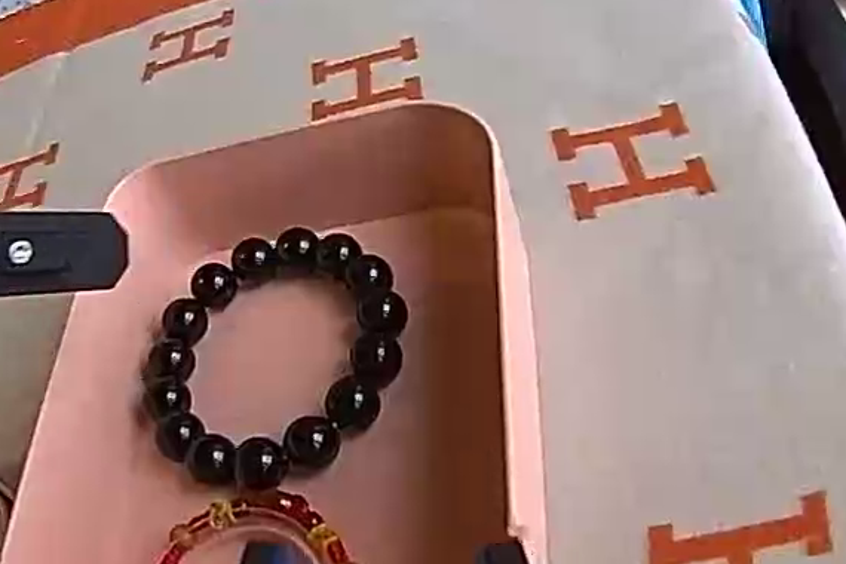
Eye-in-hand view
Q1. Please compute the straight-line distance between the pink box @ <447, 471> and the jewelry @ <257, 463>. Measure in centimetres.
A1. around 5.2 cm

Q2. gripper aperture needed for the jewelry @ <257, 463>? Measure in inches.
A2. around 3.3 in

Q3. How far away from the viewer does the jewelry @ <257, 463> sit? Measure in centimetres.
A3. around 24.5 cm

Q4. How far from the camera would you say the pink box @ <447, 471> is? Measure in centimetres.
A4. around 23.7 cm

